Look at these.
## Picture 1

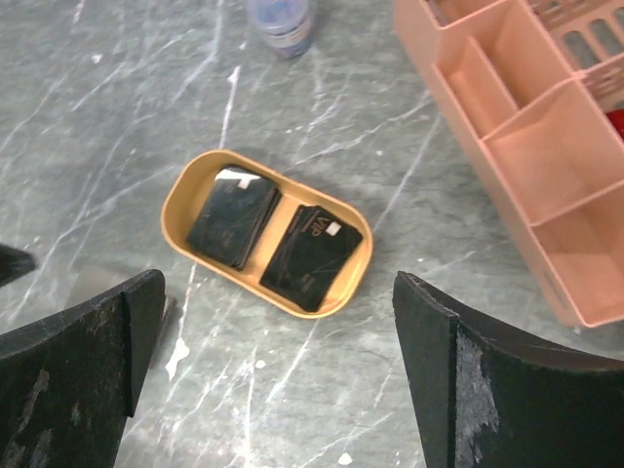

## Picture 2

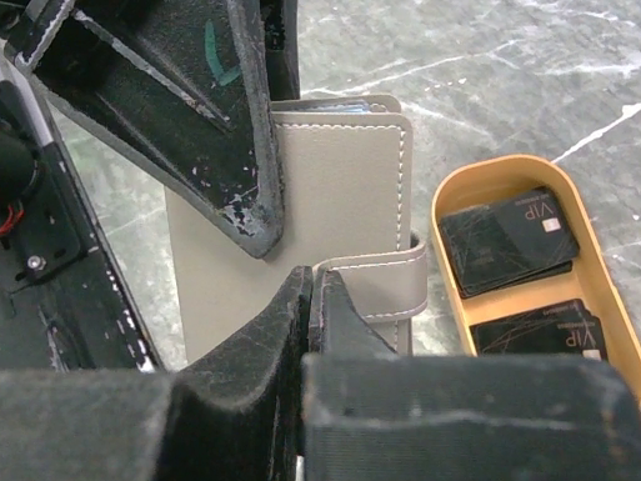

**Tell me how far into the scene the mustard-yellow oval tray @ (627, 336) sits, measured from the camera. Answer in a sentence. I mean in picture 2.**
The depth is 34.2cm.

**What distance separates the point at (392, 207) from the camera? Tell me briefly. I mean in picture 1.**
Around 39.5cm.

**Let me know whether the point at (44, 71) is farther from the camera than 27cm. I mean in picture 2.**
no

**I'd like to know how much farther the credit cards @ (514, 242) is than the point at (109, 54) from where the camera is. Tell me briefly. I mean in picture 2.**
Something like 23.4cm.

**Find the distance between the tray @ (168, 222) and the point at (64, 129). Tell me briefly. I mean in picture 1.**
Roughly 21.0cm.

